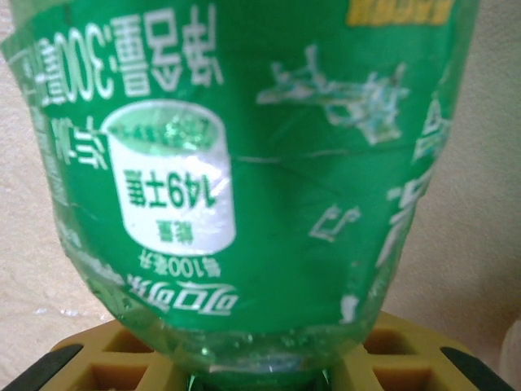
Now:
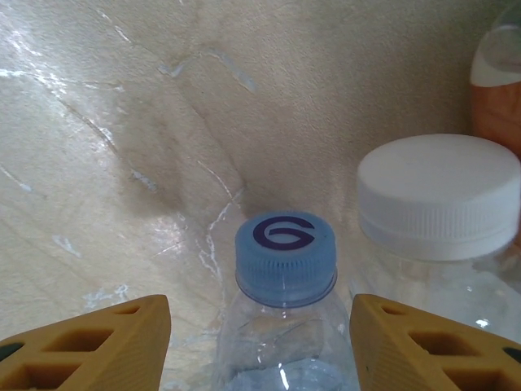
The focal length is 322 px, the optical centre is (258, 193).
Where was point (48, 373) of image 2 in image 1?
on the gripper
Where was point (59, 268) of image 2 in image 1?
out of view
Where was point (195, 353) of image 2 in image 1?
out of view
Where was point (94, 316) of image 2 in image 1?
on the gripper
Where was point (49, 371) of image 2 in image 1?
on the gripper
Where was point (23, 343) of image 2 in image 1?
on the gripper
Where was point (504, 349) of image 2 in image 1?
on the gripper
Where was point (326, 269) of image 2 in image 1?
out of view
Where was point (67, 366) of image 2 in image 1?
on the gripper
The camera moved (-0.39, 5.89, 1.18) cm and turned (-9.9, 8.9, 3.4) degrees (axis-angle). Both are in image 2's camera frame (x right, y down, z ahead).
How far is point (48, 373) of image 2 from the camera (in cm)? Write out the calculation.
In image 1: it moves with the camera, so can't triangulate
Estimated depth ≈ 6.0 cm
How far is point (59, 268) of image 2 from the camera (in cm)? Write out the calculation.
In image 1: out of view, so can't triangulate
Estimated depth ≈ 11.8 cm
